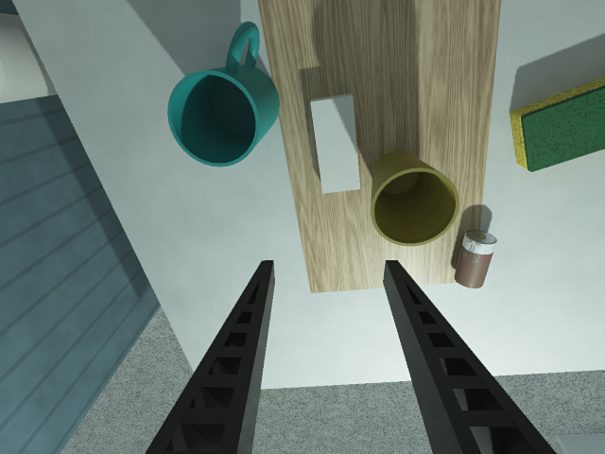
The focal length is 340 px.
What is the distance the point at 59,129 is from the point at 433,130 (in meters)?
0.657

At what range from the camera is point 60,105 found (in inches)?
25.02

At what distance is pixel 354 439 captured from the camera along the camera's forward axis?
1.954 meters

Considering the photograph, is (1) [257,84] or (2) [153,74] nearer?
(1) [257,84]

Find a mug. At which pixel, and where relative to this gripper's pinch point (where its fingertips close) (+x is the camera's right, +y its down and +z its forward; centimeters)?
(223, 108), offset (-9.1, -13.8, 24.7)

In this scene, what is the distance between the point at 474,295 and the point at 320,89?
324mm

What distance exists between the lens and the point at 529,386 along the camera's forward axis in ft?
5.374

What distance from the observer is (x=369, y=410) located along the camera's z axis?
182.5 cm

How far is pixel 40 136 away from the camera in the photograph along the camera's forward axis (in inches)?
23.05

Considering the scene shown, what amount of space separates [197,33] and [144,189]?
7.40 inches

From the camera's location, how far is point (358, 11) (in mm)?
306

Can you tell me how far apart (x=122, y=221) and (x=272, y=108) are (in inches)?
10.25

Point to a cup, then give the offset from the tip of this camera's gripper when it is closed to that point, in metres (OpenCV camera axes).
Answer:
(411,200), offset (0.108, -0.043, 0.254)

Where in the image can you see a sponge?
[560, 127]

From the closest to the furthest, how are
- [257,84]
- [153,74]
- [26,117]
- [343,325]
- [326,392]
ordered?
[257,84] → [153,74] → [343,325] → [26,117] → [326,392]

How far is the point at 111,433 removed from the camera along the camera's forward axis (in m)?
2.140

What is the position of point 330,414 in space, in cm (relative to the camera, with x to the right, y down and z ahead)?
(15.5, 104.2, 186.7)

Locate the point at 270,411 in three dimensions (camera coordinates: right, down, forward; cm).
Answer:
(-17.9, 104.4, 190.0)

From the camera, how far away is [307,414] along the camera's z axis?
1884 mm

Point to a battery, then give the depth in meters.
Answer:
(475,258), 0.379 meters

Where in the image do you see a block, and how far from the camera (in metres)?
(336, 142), 0.342 metres

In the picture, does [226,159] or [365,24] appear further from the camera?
[365,24]
